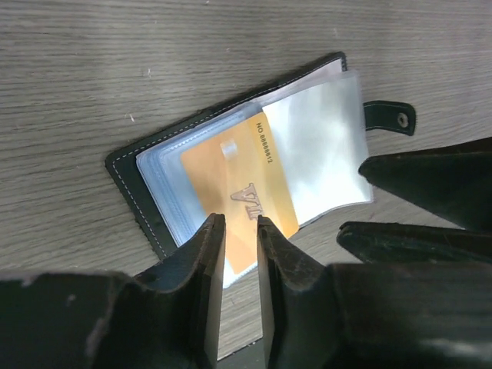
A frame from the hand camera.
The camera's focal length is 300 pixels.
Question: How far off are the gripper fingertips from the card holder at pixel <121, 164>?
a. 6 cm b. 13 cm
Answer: a. 6 cm

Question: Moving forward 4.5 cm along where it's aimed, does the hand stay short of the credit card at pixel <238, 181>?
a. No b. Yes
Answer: a. No

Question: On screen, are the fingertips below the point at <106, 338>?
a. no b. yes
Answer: a. no

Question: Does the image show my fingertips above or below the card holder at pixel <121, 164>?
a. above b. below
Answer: b. below

